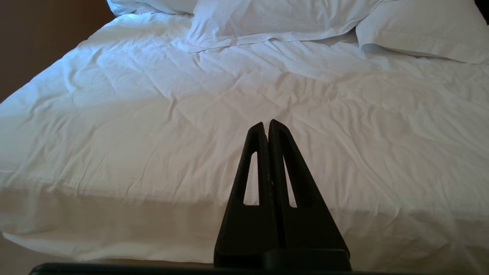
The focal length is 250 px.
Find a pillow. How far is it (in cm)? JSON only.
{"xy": [237, 22], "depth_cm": 90.6}
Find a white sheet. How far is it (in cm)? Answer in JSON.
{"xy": [126, 123], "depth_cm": 60.4}
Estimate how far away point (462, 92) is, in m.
0.667
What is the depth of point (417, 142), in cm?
53.6
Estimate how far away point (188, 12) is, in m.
1.150
